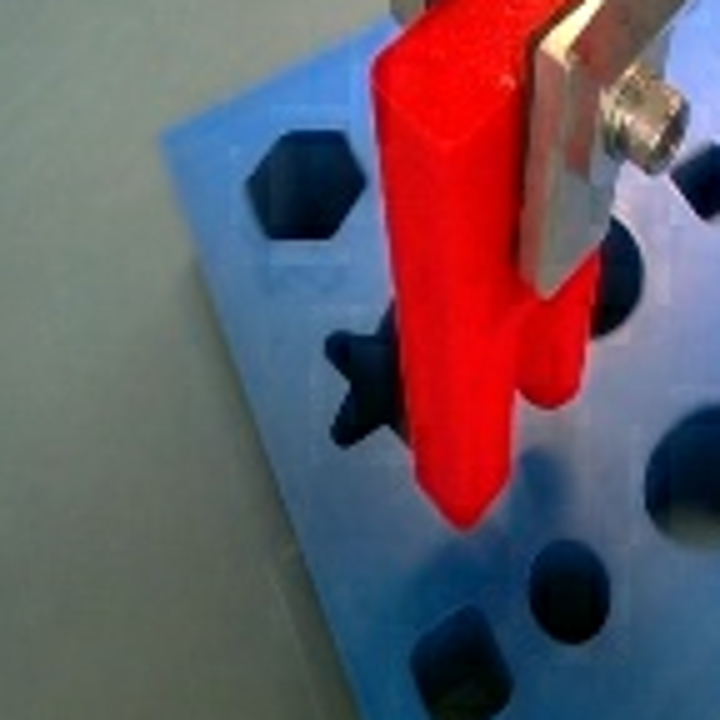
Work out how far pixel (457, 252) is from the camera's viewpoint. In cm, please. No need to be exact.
13 cm, roughly.
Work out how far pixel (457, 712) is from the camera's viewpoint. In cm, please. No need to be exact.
24 cm, roughly.
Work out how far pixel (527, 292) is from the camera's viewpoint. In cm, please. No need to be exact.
15 cm, roughly.
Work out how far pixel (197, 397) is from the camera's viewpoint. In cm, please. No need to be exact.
31 cm, roughly.
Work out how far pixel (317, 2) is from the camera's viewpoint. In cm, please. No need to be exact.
40 cm, roughly.
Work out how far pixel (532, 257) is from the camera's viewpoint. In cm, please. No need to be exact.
13 cm, roughly.
